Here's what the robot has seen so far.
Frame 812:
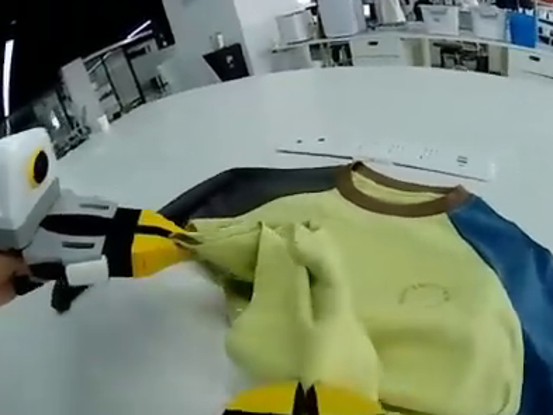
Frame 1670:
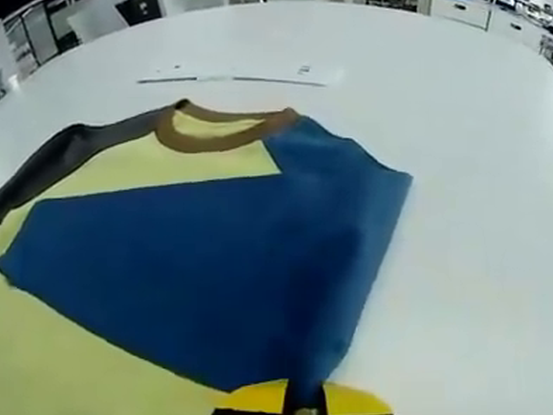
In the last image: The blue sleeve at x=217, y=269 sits 5.9 inches from the camera.
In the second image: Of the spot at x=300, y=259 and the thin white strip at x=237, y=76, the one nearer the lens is the spot at x=300, y=259.
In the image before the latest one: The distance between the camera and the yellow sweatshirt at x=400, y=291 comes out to 7.3 inches.
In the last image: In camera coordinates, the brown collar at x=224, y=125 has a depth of 10.0 inches.
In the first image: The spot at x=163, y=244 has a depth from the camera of 7.9 inches.
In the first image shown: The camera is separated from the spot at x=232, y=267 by 7.8 inches.
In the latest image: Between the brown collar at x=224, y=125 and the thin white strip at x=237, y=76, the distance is 4.8 inches.
